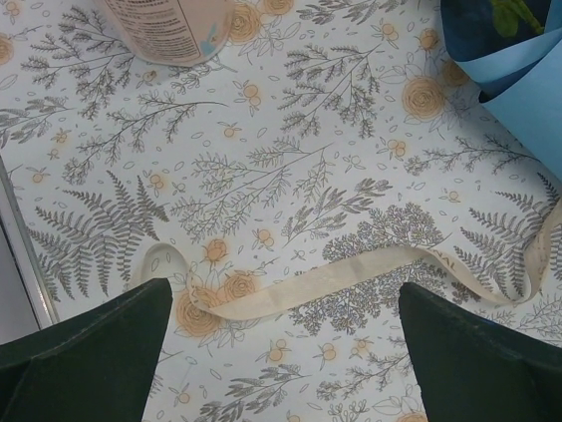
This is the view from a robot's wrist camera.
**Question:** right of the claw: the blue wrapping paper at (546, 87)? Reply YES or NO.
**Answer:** YES

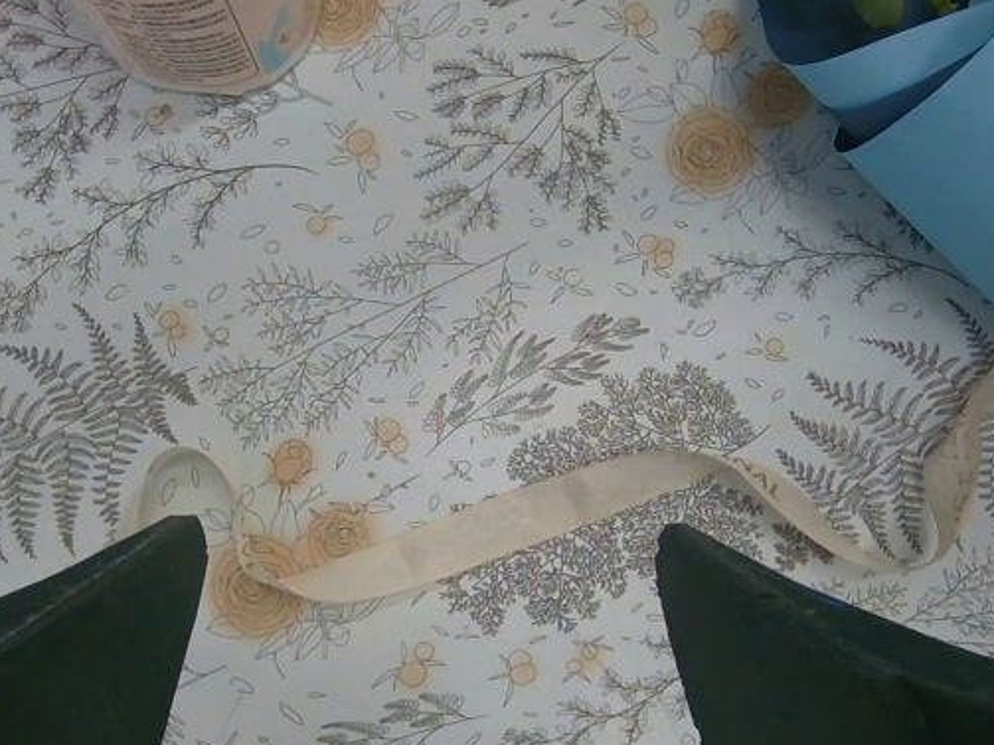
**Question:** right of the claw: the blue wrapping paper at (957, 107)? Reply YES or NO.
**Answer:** YES

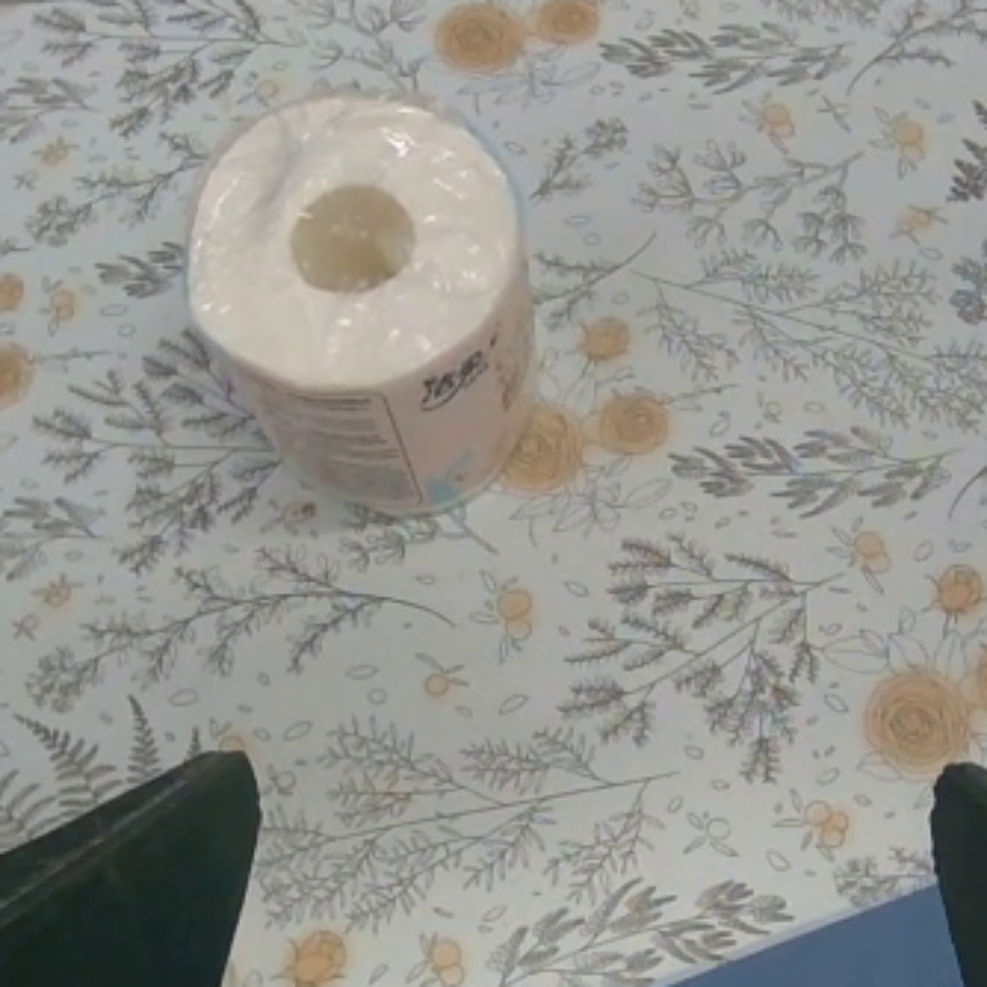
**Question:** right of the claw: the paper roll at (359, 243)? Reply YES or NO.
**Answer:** NO

